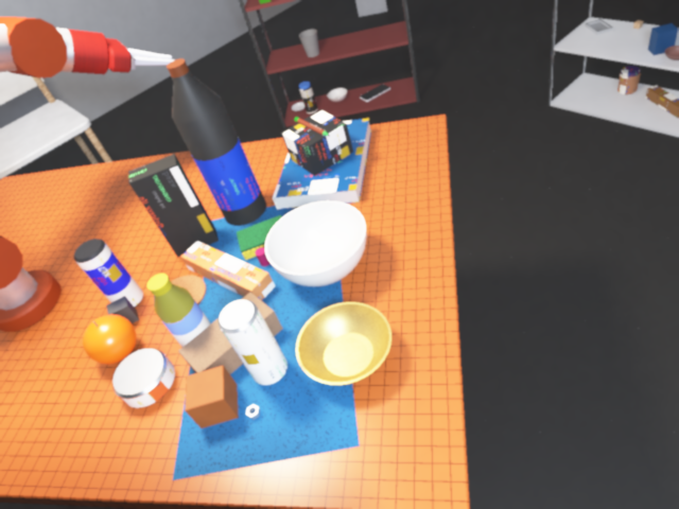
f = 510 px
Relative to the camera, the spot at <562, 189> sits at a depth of 185 centimeters.
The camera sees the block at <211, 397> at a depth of 67 centimeters.
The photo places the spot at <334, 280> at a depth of 79 centimeters.
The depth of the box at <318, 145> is 96 centimeters.
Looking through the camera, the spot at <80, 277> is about 100 centimeters away.
